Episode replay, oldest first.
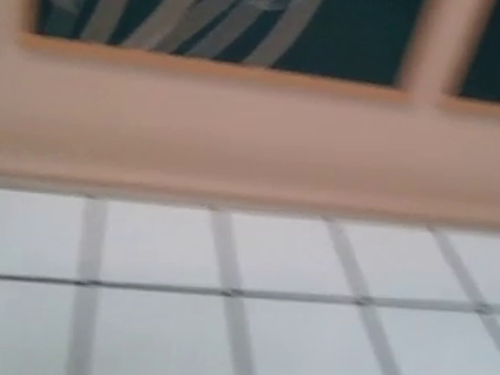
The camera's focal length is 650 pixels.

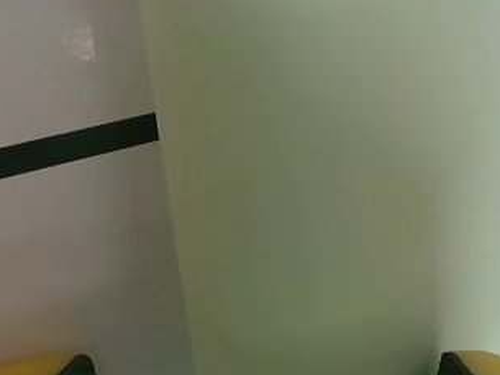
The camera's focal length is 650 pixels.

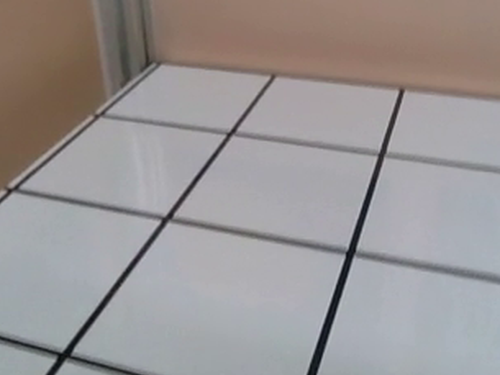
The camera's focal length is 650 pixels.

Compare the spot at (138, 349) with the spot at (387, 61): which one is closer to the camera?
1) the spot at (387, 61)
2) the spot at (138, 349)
2
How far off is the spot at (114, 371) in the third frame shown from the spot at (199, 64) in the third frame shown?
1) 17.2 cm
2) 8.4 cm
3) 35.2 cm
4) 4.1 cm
3
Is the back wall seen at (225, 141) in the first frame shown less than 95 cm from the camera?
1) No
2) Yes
2
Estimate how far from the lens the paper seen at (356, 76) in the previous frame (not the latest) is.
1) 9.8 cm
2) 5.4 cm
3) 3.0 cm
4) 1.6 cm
1
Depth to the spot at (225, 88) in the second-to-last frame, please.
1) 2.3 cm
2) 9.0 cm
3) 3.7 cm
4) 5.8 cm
2
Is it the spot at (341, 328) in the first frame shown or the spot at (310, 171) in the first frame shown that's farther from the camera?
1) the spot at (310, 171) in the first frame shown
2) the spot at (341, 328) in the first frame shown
1
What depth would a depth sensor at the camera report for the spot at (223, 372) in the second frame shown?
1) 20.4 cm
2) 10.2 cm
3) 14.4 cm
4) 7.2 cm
2
